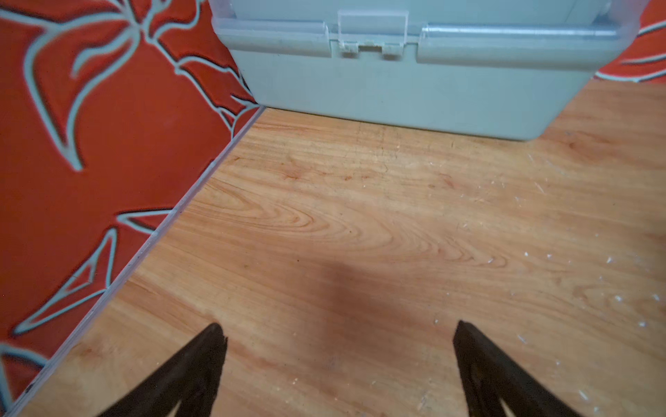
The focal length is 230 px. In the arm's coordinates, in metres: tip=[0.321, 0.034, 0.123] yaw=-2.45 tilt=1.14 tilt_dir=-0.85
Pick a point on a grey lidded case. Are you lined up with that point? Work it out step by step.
Grey lidded case: at (415, 94)
Going straight down, the gripper lands at: (347, 364)
Gap right in the image ~ 0.087 m
Gap up in the image ~ 0.233 m
Image right, in the arm's axes = (cos(yaw), sin(yaw)) = (cos(-2.45), sin(-2.45)) = (-0.770, -0.638)
Image up, in the arm's axes = (-sin(yaw), cos(yaw)) = (0.638, -0.770)
Move = gap right * image right + gap up * image up = 0.087 * (-0.770, -0.638) + 0.233 * (0.638, -0.770) = (0.082, -0.235) m
Target = tip + move = (0.321, 0.034) + (0.082, -0.235) = (0.403, -0.201) m
Distance to move = sqrt(0.082**2 + (-0.235)**2) = 0.249 m
Lined up (within 0.02 m)? 0.249 >= 0.02, so no
